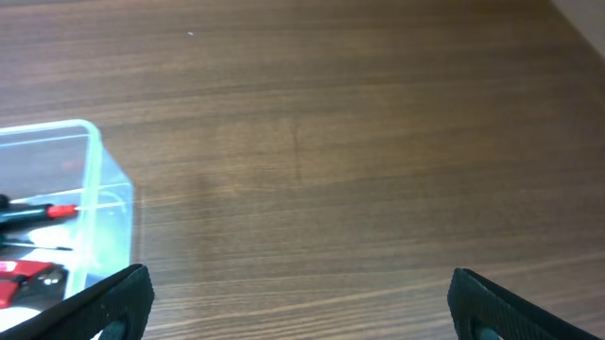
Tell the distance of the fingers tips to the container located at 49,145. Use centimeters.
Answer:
Approx. 29.0cm.
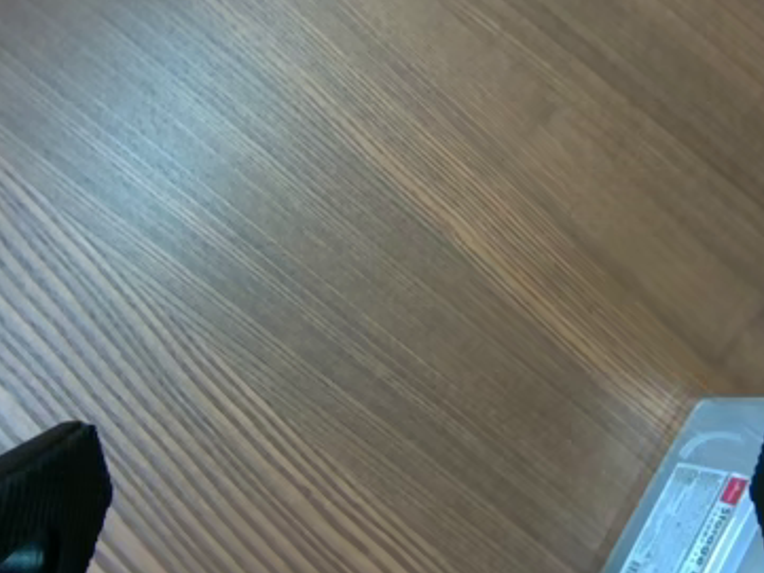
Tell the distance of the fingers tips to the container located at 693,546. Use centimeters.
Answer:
Approx. 24.5cm.
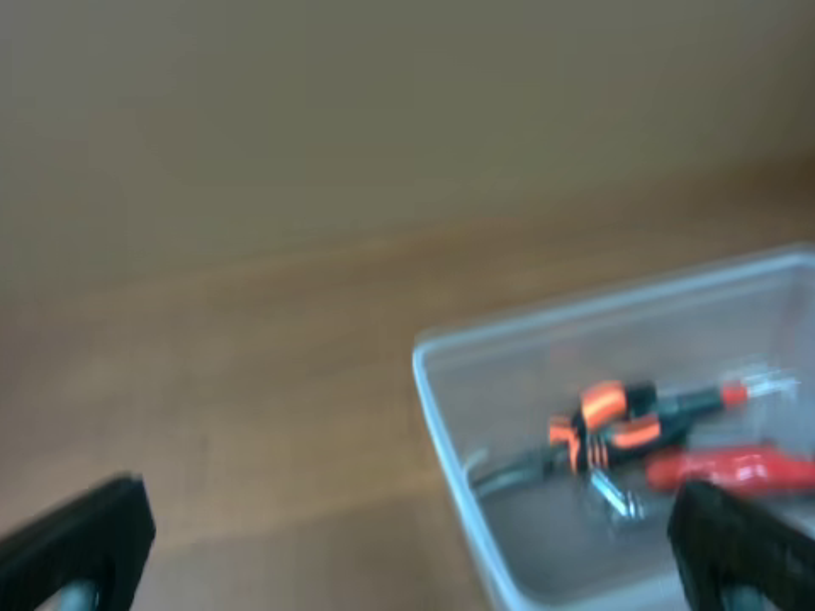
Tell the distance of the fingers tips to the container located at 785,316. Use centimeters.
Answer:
Approx. 43.0cm.
